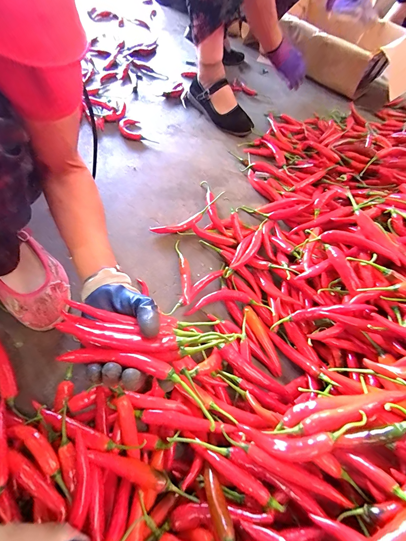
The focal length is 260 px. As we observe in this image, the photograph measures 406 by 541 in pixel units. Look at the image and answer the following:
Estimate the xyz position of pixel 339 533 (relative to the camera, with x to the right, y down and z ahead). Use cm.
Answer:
(12.2, 23.6, 23.2)

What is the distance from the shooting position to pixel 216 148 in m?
0.708

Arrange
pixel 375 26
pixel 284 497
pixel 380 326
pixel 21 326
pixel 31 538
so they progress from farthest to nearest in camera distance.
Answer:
1. pixel 375 26
2. pixel 21 326
3. pixel 380 326
4. pixel 284 497
5. pixel 31 538

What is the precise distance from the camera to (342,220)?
463 mm

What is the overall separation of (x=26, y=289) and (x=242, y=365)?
0.345 meters

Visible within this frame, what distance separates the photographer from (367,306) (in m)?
0.371

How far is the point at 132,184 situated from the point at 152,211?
0.099 m

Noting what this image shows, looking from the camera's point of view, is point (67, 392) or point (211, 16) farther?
point (211, 16)

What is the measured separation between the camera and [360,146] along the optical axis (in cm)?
69.9

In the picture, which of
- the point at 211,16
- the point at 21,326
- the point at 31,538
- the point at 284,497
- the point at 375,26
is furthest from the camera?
the point at 375,26

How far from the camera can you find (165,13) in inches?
47.49

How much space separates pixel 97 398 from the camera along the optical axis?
341 mm

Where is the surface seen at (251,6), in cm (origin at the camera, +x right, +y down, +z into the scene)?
(13.1, -71.1, 69.4)

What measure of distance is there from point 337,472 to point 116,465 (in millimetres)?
235

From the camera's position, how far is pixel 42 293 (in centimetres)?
39.6

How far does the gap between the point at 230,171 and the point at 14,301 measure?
21.30 inches

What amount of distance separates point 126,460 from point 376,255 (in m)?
0.429

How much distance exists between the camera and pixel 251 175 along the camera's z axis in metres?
0.646

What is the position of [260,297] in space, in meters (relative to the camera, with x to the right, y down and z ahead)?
(0.103, 0.049, 0.464)

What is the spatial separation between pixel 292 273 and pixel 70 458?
401 mm

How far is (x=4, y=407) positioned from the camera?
33.0cm

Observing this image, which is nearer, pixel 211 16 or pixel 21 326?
pixel 21 326
